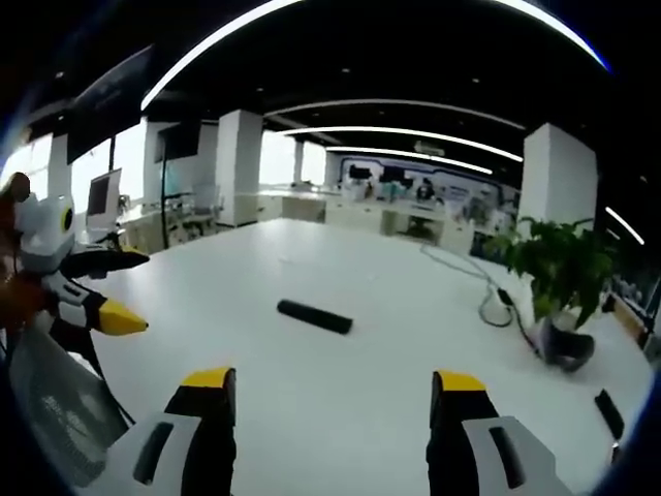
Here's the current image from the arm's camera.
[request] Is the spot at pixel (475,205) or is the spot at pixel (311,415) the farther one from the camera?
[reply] The spot at pixel (475,205).
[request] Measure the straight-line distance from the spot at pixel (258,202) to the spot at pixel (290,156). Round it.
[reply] 1.9 m.
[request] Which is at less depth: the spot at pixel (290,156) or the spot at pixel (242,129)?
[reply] The spot at pixel (242,129).
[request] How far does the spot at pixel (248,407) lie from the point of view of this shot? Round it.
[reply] 0.2 m.
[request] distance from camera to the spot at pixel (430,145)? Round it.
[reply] 4.1 m.
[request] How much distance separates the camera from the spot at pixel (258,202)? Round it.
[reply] 3.7 m.
